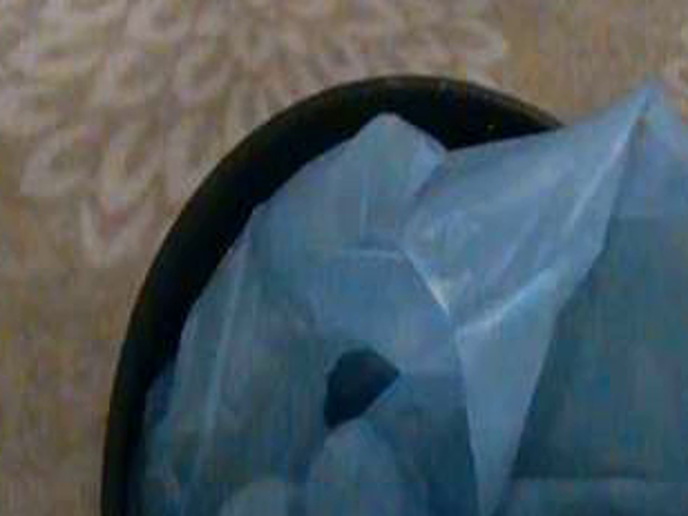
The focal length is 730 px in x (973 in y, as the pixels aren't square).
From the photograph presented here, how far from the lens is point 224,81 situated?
575 millimetres

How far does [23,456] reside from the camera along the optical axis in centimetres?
43.2

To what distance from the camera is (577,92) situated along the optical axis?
66.5 cm

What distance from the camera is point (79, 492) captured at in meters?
0.431

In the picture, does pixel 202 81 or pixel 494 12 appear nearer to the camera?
pixel 202 81

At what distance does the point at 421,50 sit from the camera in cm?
63.9

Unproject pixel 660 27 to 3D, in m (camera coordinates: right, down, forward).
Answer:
(0.317, -0.173, 0.727)

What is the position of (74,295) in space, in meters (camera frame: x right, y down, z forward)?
(-0.174, 0.019, 0.478)

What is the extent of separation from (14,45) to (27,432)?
0.224 m

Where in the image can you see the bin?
(148, 349)

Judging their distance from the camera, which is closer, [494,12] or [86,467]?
[86,467]

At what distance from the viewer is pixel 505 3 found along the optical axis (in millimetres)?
686

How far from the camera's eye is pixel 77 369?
1.509 ft

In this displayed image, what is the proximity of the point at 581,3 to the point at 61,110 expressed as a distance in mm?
482

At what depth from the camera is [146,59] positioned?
0.565m

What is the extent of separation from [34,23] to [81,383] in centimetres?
22.1

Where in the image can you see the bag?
(584,374)

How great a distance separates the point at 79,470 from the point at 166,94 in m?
0.224
